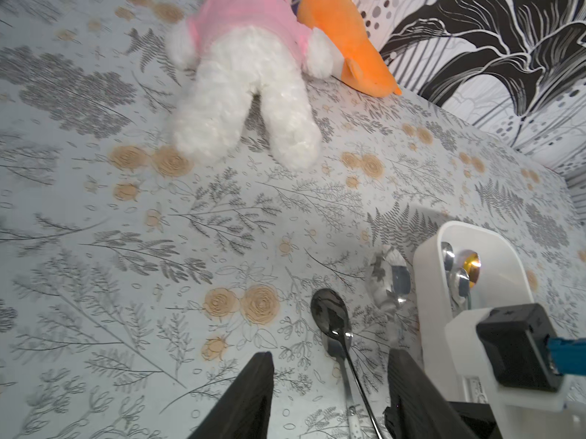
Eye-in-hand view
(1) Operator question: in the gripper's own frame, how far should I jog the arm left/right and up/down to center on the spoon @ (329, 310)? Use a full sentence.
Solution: In the gripper's frame, pointing the fingers straight at the spoon @ (329, 310) calls for a shift of 0.1 in to the right and 4.9 in down.
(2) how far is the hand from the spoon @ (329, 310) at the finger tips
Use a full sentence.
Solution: The Euclidean distance from the gripper fingertips to the spoon @ (329, 310) is 7.6 in.
